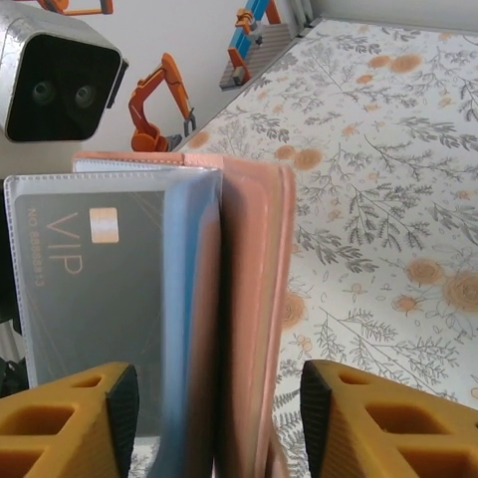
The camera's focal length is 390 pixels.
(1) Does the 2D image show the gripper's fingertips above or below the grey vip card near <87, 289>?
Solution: below
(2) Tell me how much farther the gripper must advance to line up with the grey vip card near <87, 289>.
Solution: 3.2 cm
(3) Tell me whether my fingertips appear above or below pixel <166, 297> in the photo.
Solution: below
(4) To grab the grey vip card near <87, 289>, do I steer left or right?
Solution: left
